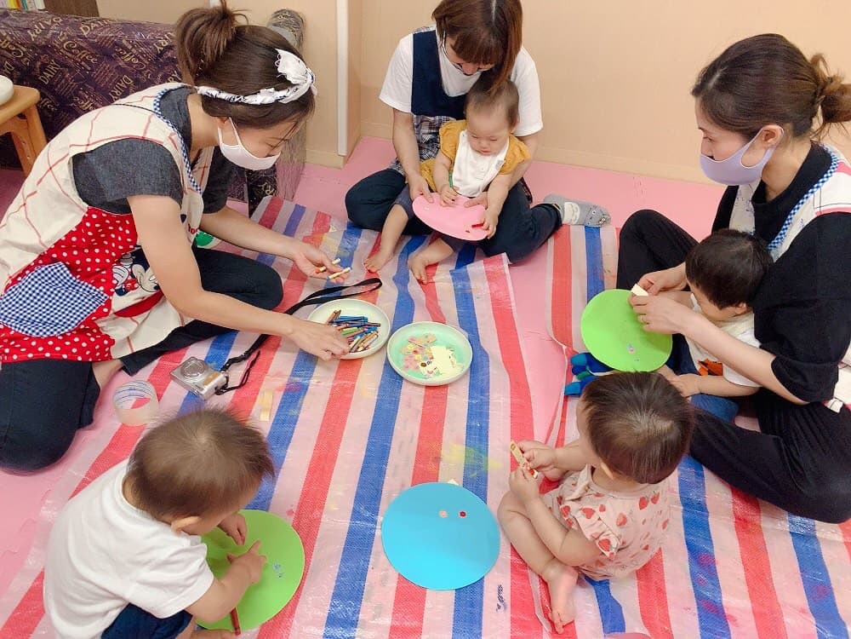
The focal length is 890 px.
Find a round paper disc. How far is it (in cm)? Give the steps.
Position in the image: (273, 569)
Endpoints: (250, 629), (268, 513)
Span in the image = sqrt((268 - 250)**2 + (629 - 513)**2) = 117 px
True span ~ 19.7 cm
Distance from the camera = focal length * true span / span in the image = 890 * 19.7 / 117 = 149.9 cm
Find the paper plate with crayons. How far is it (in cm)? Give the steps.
Position in the image: (355, 325)
Endpoints: (317, 306), (385, 341)
Span in the image = sqrt((385 - 317)**2 + (341 - 306)**2) = 76 px
True span ~ 16.6 cm
Distance from the camera = focal length * true span / span in the image = 890 * 16.6 / 76 = 194.4 cm
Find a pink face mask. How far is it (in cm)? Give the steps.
Position in the image: (734, 167)
Endpoints: (704, 173), (770, 158)
Span in the image = sqrt((770 - 704)**2 + (173 - 158)**2) = 68 px
True span ~ 12.3 cm
Distance from the camera = focal length * true span / span in the image = 890 * 12.3 / 68 = 161.0 cm
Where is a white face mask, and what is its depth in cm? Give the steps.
Position in the image: (244, 153)
Endpoints: (219, 139), (270, 168)
Span in the image = sqrt((270 - 219)**2 + (168 - 139)**2) = 59 px
True span ~ 10.6 cm
Distance from the camera = focal length * true span / span in the image = 890 * 10.6 / 59 = 159.9 cm
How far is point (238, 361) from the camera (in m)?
1.833
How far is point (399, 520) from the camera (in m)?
1.578
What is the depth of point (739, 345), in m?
1.642
